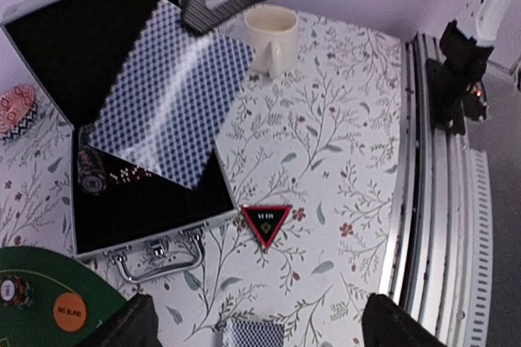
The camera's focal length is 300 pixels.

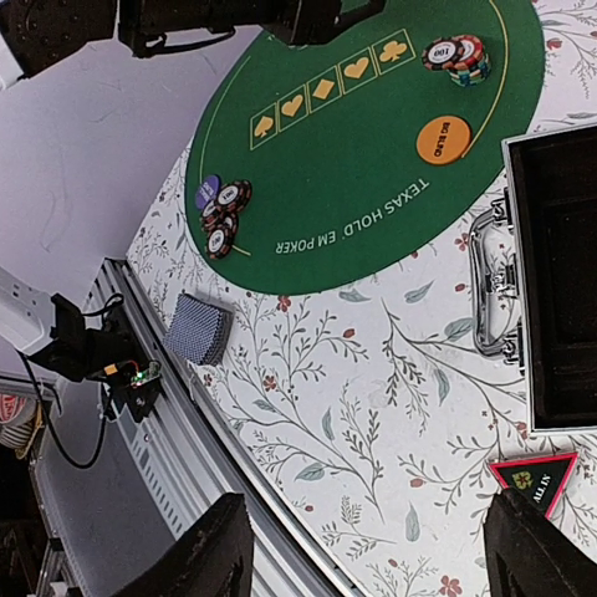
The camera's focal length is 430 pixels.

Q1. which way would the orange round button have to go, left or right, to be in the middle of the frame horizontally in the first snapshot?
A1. right

